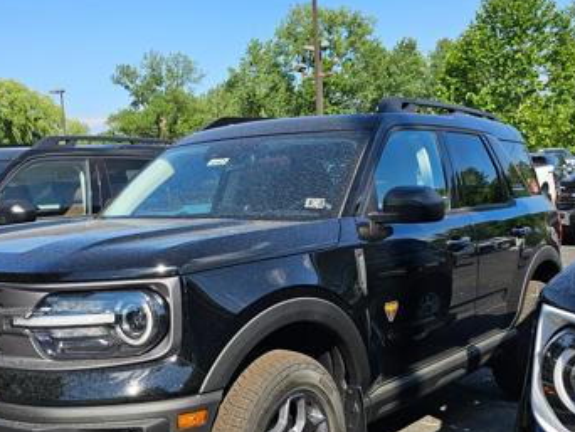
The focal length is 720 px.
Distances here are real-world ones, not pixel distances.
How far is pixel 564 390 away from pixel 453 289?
7.98ft

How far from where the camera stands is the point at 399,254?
12.0 feet

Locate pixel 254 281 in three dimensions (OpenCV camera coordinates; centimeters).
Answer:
(-13, 26, 280)

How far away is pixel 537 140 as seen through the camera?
40.6 metres

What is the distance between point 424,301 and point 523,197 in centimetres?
181

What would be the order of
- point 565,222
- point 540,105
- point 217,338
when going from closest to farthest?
1. point 217,338
2. point 565,222
3. point 540,105

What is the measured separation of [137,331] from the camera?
96.6 inches

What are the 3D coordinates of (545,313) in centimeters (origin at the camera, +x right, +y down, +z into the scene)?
(64, 25, 186)

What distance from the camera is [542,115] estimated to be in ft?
132

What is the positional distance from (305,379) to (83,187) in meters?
3.75

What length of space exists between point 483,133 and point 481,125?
0.09m

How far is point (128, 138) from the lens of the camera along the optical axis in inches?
295

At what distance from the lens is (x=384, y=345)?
3507 mm

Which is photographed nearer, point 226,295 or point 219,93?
point 226,295

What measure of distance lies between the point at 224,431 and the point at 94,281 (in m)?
0.74

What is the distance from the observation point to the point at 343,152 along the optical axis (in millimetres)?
3725

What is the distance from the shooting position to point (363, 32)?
61.1m

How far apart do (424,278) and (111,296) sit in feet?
6.26

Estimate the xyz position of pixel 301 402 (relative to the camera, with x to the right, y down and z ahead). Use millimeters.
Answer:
(59, 788, 2997)

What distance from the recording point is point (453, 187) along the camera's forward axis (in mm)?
4411

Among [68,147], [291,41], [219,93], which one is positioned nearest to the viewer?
[68,147]

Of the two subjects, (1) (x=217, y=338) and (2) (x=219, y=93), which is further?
(2) (x=219, y=93)

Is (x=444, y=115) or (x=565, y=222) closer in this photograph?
(x=444, y=115)
